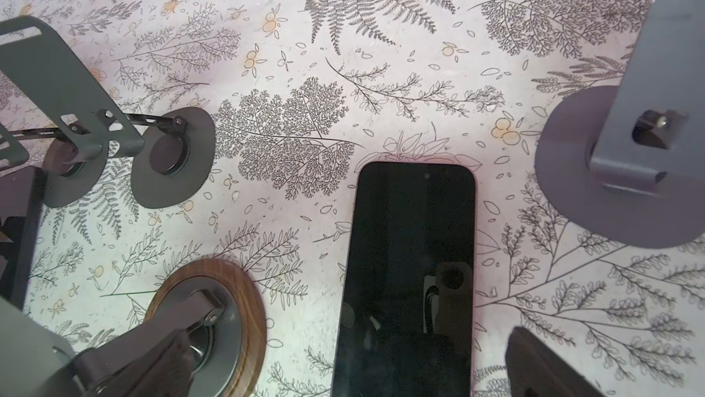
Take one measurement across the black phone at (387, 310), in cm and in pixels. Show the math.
True size: about 7.1 cm
Opposite edges: (341, 309), (471, 313)
Apparent size = sqrt((471 - 341)^2 + (313 - 309)^2) = 130 px
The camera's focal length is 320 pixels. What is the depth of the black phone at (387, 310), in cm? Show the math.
Depth = focal length * true size / apparent size = 320 * 7.1 / 130 = 17.5 cm
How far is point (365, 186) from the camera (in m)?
0.203
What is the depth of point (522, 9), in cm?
22.0
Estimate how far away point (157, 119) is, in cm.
25.1
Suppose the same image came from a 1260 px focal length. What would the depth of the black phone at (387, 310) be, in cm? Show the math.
Depth = focal length * true size / apparent size = 1260 * 7.1 / 130 = 68.8 cm
